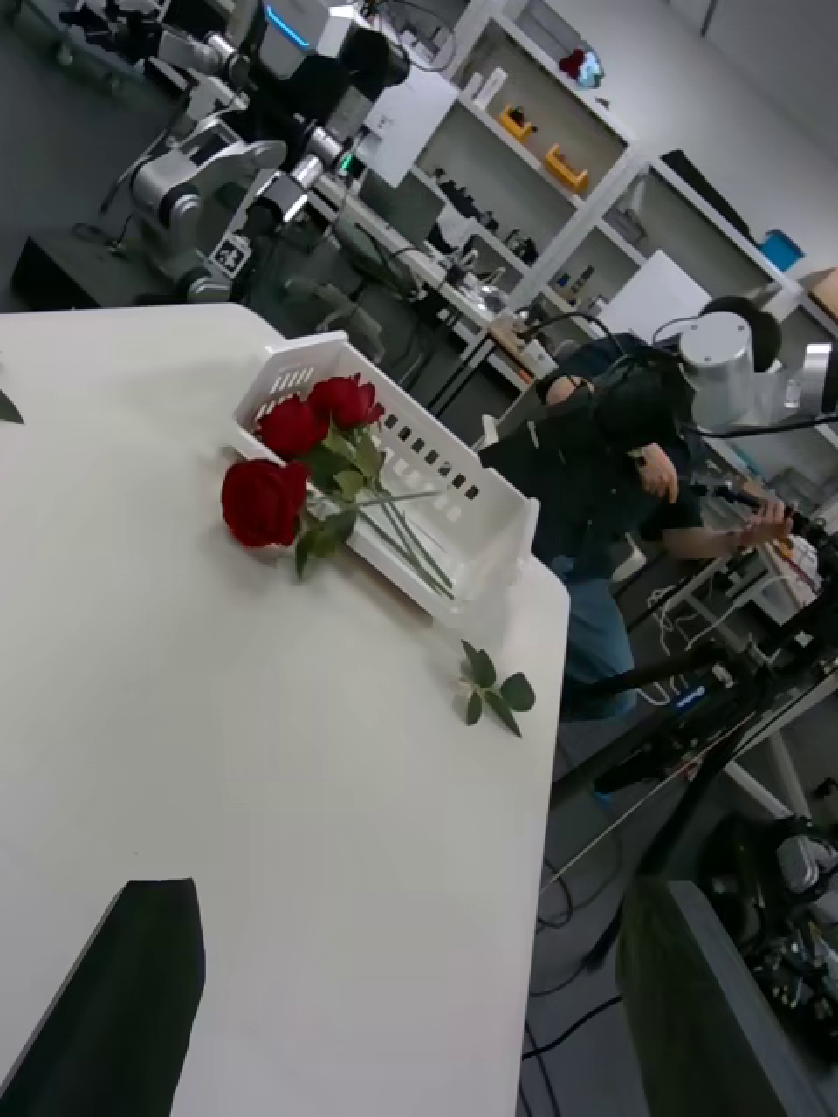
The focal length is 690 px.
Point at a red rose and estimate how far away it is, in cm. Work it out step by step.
Pixel: (261, 501)
Opposite edges: (258, 547), (267, 460)
Span in pixels = sqrt((267 - 258)^2 + (547 - 460)^2) = 87 px
Real span: about 8.1 cm
Distance = focal length * real span / span in pixels = 690 * 8.1 / 87 = 64.2 cm
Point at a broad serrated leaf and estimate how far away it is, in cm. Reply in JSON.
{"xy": [480, 669], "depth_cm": 75.1}
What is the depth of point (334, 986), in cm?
40.5
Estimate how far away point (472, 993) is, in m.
0.463
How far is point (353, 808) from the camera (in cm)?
51.2
